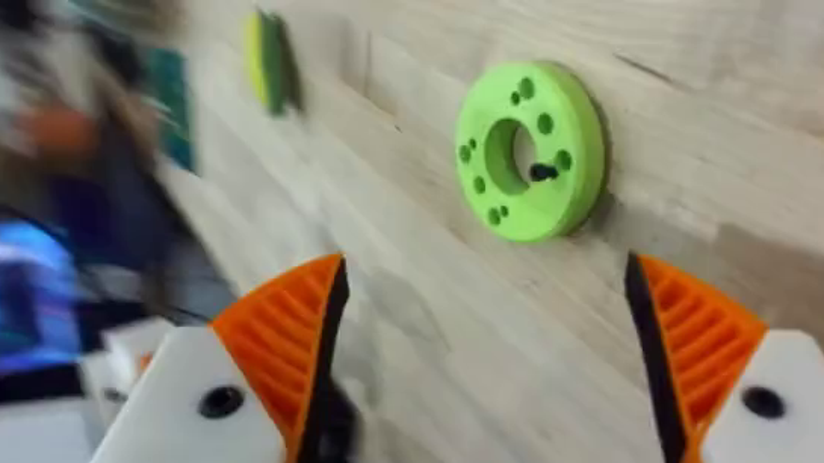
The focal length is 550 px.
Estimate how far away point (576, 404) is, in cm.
30.7
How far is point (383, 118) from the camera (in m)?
0.399
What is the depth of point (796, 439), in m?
0.142
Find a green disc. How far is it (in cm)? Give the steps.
Position in the image: (528, 96)
Endpoints: (529, 62), (529, 241)
Size in pixels = 241 - 62 = 179 px
True size ≈ 8.7 cm
Distance = focal length * true size / size in pixels = 550 * 8.7 / 179 = 26.7 cm
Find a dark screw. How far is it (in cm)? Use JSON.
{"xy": [212, 407], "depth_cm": 13.4}
